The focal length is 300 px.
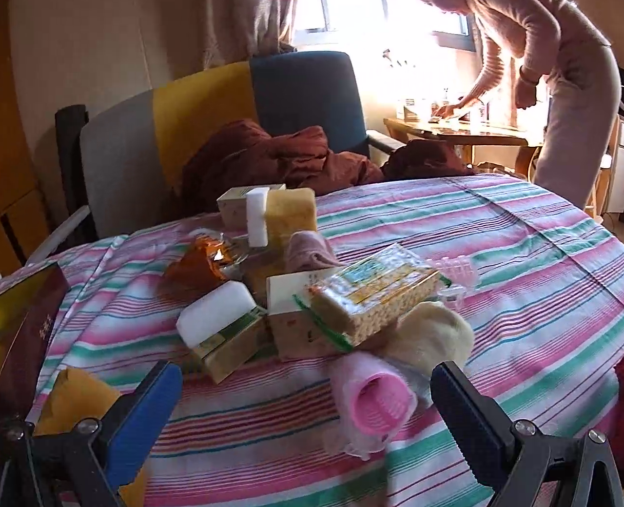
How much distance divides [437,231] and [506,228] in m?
0.12

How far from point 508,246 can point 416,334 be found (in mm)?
247

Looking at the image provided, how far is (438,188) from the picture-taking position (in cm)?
51.4

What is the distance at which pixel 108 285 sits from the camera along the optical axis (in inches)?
13.87

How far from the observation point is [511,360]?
19.0cm

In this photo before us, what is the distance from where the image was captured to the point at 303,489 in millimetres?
137

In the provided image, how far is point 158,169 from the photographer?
3.150 ft

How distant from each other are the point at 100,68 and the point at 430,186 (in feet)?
4.79

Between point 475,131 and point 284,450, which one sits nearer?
point 284,450

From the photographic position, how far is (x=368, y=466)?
0.14 m

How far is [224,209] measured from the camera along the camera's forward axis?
1.464ft

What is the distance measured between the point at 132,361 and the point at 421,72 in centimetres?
149.4

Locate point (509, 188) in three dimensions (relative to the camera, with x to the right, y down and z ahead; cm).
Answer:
(39.3, -13.5, 49.4)

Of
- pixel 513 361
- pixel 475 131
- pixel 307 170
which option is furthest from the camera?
pixel 475 131

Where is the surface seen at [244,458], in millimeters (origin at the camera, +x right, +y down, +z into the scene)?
(-43, 132, 157)

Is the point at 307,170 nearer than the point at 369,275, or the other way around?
the point at 369,275

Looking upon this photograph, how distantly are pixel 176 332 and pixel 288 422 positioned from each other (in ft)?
0.51

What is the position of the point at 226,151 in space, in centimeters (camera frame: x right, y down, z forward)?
(-16.1, -19.6, 53.2)

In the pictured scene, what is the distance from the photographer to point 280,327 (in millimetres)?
210

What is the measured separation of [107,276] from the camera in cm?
38.5

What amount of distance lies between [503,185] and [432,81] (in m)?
0.97

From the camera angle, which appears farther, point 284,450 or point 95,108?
point 95,108

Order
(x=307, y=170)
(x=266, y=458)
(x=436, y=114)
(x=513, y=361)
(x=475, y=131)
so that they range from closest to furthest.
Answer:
(x=266, y=458) → (x=513, y=361) → (x=307, y=170) → (x=475, y=131) → (x=436, y=114)
